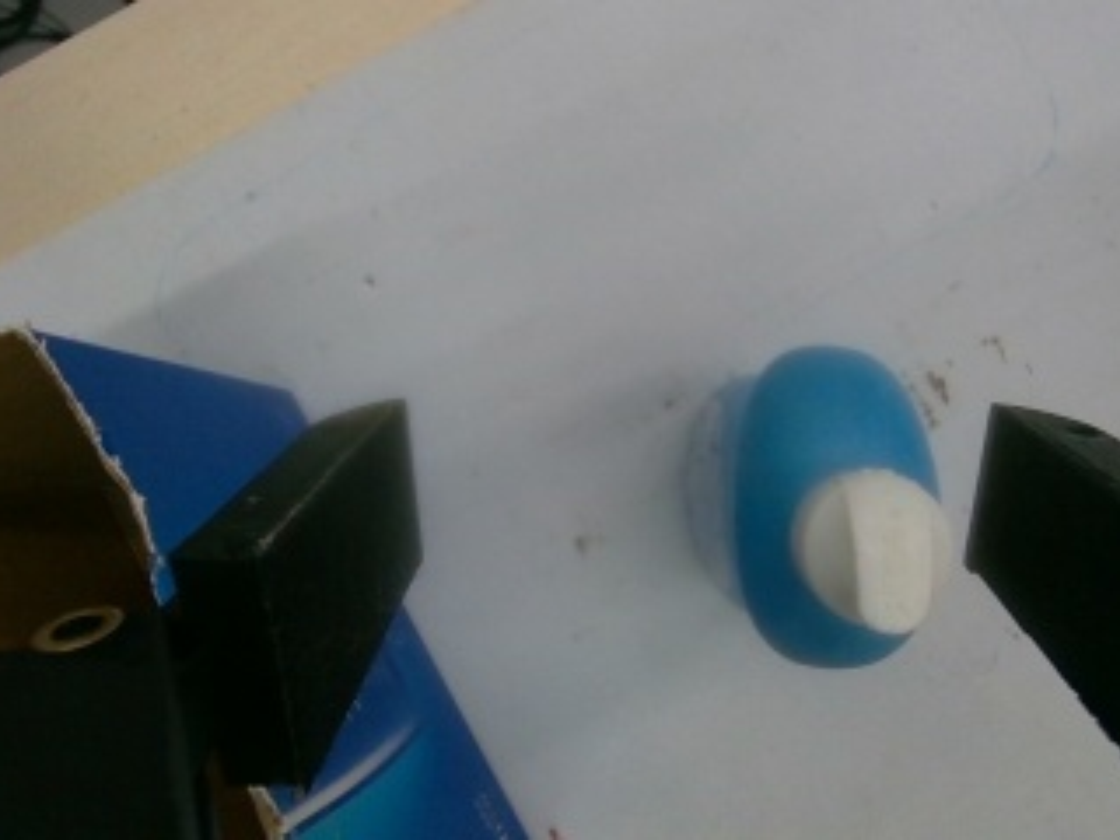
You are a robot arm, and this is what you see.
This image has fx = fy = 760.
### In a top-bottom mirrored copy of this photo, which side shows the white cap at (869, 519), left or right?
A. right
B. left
A

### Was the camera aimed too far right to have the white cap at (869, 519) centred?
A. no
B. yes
A

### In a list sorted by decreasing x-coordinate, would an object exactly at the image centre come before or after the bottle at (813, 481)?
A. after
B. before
A

